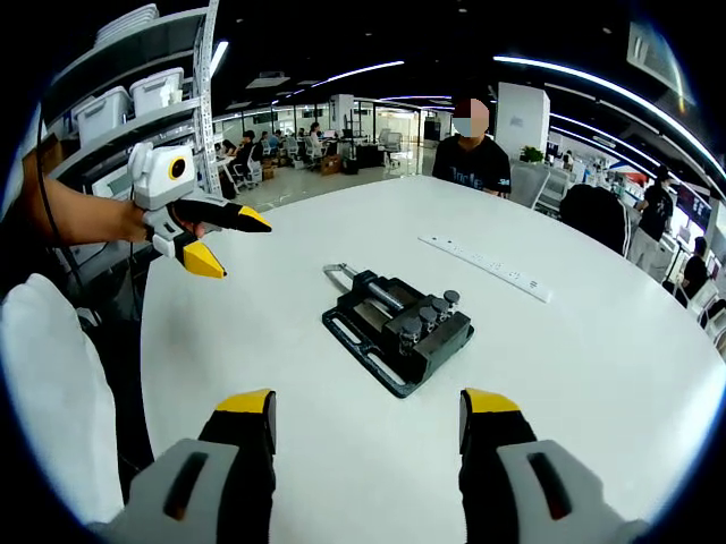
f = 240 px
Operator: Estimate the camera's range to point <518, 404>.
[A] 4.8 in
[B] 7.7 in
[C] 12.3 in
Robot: B
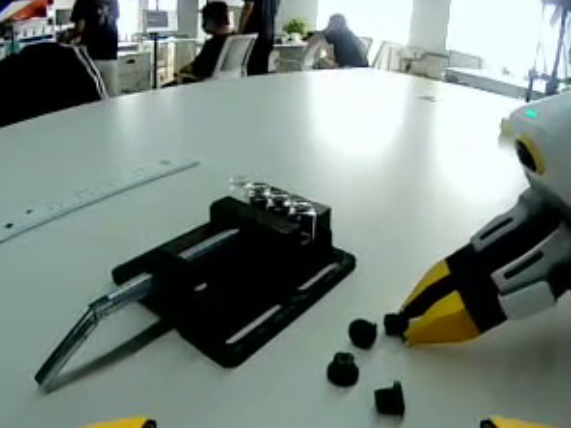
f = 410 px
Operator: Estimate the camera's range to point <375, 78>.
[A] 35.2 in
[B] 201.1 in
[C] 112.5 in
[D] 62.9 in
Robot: D
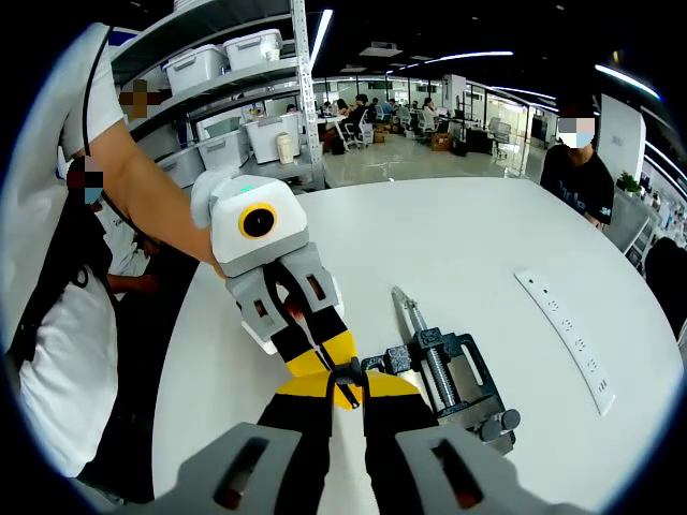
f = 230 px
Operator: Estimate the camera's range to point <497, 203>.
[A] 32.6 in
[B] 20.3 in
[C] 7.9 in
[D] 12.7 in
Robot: B
